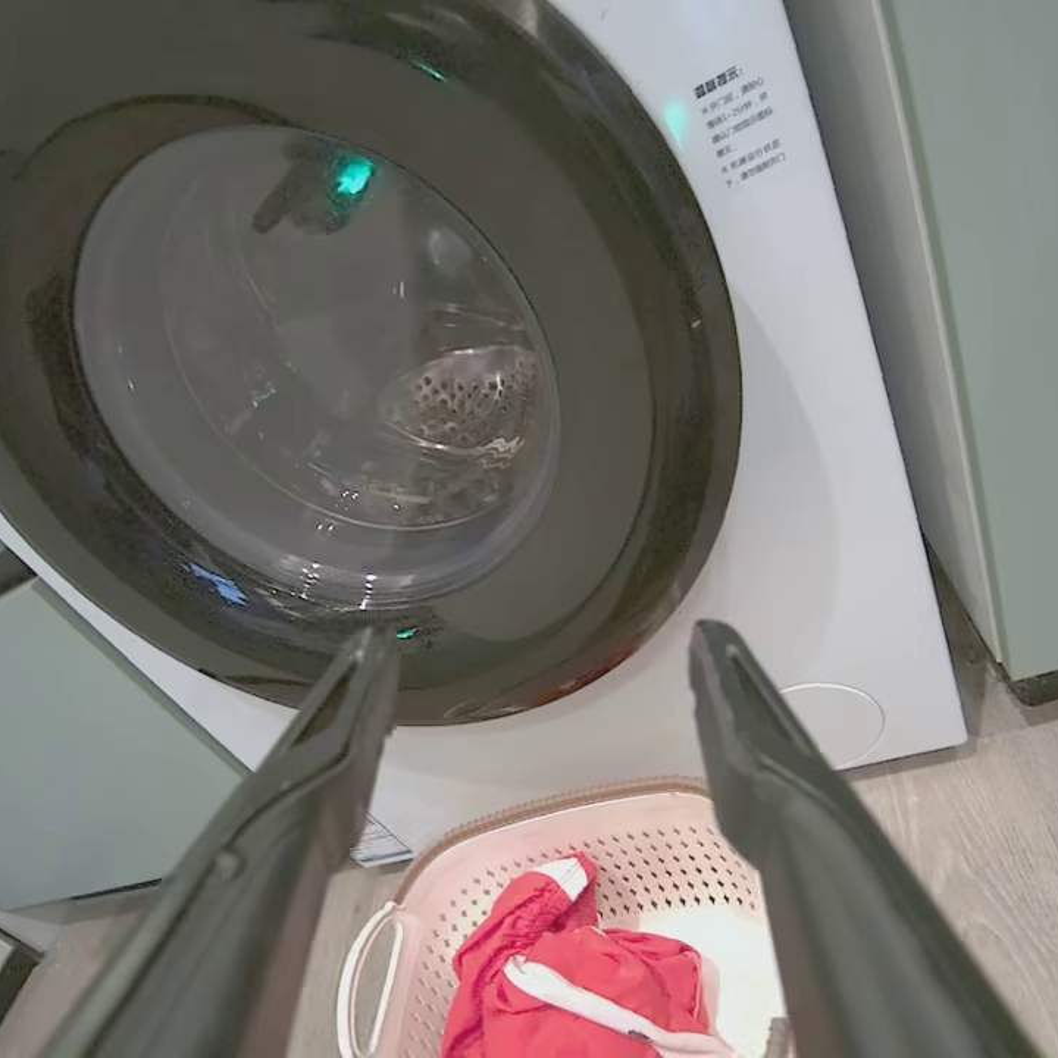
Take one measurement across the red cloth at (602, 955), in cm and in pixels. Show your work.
True size ≈ 17.7 cm
Edge pixels: (454, 955), (698, 955)
Apparent size = 698 - 454 = 244 px
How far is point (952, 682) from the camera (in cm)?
52.6
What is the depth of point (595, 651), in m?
0.476
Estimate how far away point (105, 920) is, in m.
0.977
